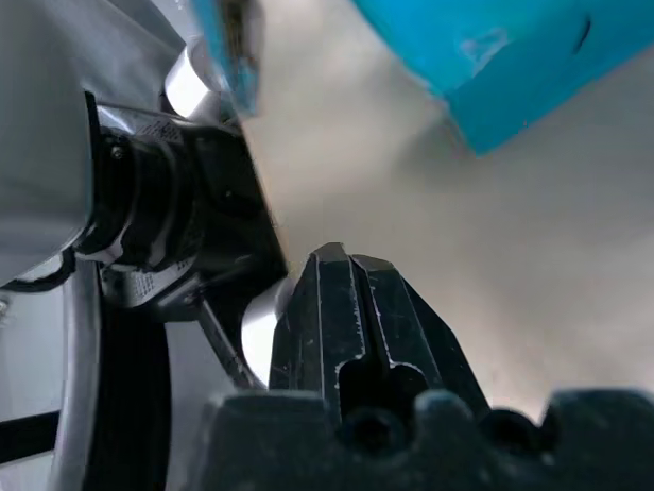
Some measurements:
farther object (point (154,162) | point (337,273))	point (154,162)
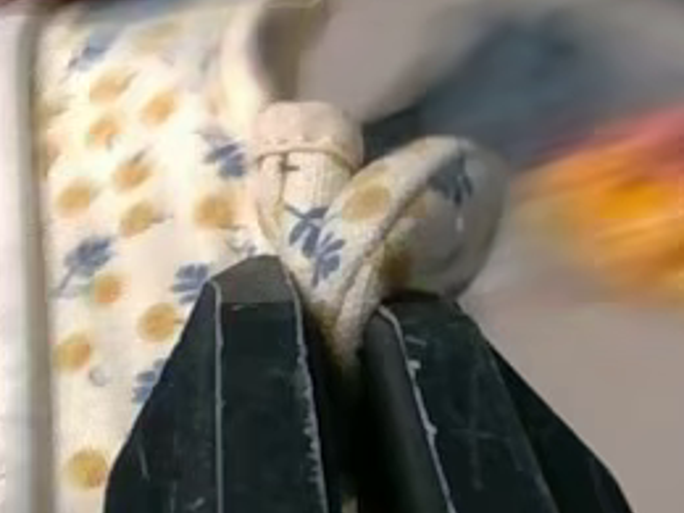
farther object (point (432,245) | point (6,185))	point (6,185)
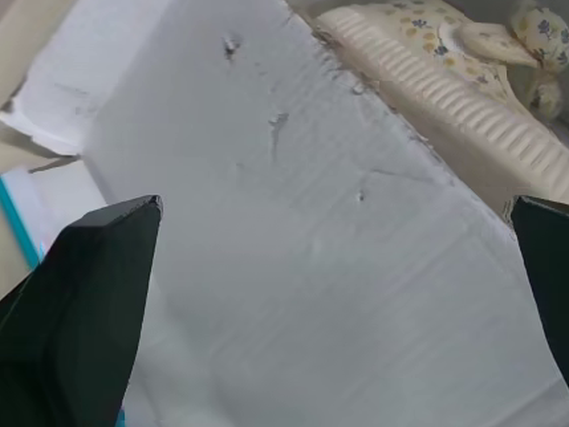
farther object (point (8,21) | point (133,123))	point (8,21)
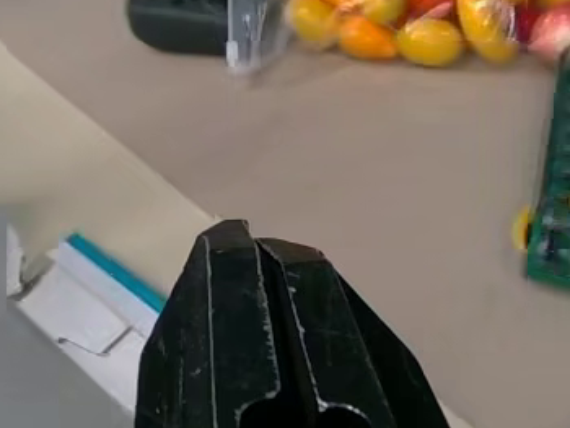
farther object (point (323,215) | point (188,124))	point (188,124)
